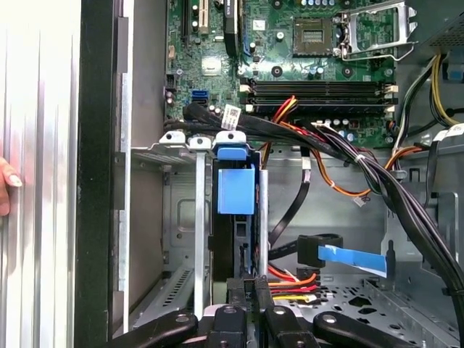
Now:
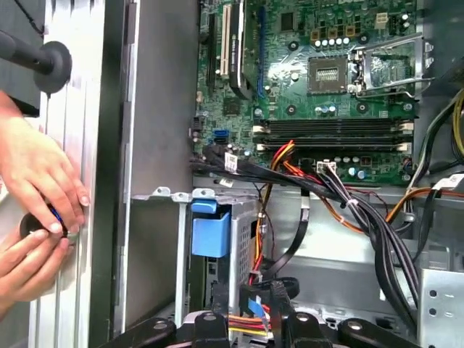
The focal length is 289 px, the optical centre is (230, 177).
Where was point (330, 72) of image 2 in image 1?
[315, 33]
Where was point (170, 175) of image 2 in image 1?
[148, 135]
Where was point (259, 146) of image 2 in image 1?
[248, 106]
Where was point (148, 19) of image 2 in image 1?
out of view
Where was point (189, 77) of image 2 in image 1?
[161, 28]
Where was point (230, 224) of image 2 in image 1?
[258, 176]
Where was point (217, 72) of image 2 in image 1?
[193, 24]
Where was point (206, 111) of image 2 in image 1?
[180, 69]
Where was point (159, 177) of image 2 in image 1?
[139, 136]
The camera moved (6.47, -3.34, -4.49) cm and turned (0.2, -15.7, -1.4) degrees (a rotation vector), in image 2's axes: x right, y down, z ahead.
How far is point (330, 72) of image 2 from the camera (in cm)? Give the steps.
In image 1: (315, 33)
Lens distortion: small
Corrected for the turn = (315, 33) rotated by (-0.2, 15.7, 1.4) degrees = (415, 18)
Parallax in x = 415 - 330 = 85 px
Pixels from centre = 415 - 230 = 185 px
Depth = (focal length * move right - pixels from centre * move ahead) / parallax = (289 * 6.47 - 185 * (-4.49)) / 85 = (1869.83 - (-830.65)) / 85 = 2700.48 / 85 = 31.8 cm
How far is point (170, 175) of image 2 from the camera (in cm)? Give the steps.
In image 1: (148, 135)
Lens distortion: small
Corrected for the turn = (148, 135) rotated by (-0.2, 15.7, 1.4) degrees = (230, 137)
Parallax in x = 230 - 170 = 60 px
Pixels from centre = 230 - 230 = 0 px
Depth = (focal length * move right - pixels from centre * move ahead) / parallax = (289 * 6.47 - 0 * (-4.49)) / 60 = (1869.83 - 0) / 60 = 1869.83 / 60 = 31.2 cm
